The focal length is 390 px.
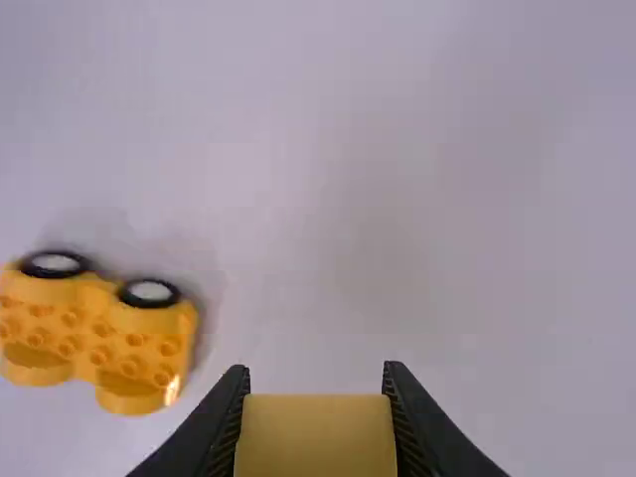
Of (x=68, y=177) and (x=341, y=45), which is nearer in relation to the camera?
(x=341, y=45)

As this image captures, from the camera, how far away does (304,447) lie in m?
0.08

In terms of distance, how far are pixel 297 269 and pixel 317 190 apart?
0.129ft

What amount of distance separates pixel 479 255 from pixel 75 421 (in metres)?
0.24

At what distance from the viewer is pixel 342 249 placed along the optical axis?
183mm

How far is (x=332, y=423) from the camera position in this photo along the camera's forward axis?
0.259 ft

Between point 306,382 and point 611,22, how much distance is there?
0.671 ft

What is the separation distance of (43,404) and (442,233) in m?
0.24

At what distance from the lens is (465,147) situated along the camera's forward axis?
0.17m

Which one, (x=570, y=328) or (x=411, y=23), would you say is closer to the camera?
(x=411, y=23)

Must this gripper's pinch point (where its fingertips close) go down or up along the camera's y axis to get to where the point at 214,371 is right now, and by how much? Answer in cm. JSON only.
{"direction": "down", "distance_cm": 3.3}

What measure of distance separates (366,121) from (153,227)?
0.11 m

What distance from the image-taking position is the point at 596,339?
181 mm

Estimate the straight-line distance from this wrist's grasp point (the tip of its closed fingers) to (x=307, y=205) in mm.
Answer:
100

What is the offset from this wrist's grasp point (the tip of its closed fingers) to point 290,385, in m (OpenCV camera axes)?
(-0.016, 0.039, 0.108)

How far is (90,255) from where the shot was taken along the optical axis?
196 mm

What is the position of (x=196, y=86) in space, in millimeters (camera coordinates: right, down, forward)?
(-55, -69, 172)

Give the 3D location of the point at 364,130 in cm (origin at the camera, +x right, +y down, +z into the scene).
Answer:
(1.9, -4.9, 16.9)

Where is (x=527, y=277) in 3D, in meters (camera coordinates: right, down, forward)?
(0.095, 0.016, 0.177)

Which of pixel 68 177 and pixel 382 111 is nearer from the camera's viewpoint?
pixel 382 111

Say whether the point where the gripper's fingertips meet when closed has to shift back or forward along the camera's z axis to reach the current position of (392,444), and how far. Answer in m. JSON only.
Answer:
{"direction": "back", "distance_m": 0.017}

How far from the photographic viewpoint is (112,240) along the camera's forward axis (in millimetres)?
193

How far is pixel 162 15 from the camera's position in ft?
0.55

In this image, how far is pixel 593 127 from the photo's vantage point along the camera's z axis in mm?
160

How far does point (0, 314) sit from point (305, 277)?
0.437 ft
